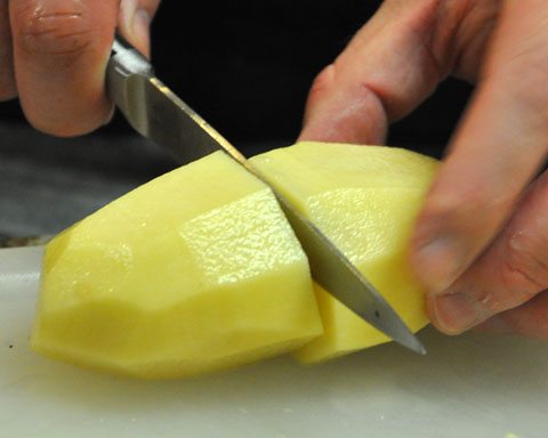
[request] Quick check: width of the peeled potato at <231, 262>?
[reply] 0.046 m
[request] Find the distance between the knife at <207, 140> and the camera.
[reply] 0.297 m
